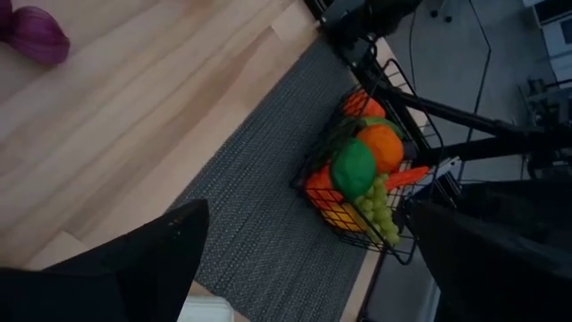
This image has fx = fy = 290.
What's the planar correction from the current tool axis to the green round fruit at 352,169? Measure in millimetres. Aligning the claw with the green round fruit at 352,169 in the gripper's frame takes 76 millimetres right and 84 millimetres down.
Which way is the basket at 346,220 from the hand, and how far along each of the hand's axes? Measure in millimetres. Seen from the gripper's frame, the fingertips reach the basket at 346,220 by moving 84 millimetres right, 193 millimetres down and 318 millimetres forward.
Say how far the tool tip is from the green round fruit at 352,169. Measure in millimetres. Measured at the fingertips, my distance to the green round fruit at 352,169 is 291 millimetres.
